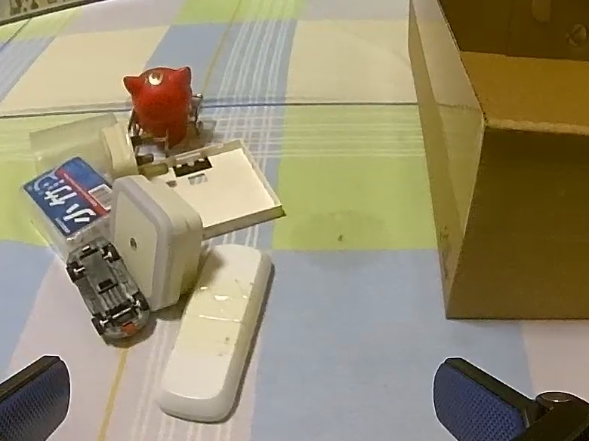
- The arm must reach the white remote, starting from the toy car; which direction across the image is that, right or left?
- right
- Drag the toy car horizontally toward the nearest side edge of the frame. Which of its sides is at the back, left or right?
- right
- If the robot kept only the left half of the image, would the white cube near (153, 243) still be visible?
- yes
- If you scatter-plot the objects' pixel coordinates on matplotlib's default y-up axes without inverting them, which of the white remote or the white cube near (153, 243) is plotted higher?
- the white remote
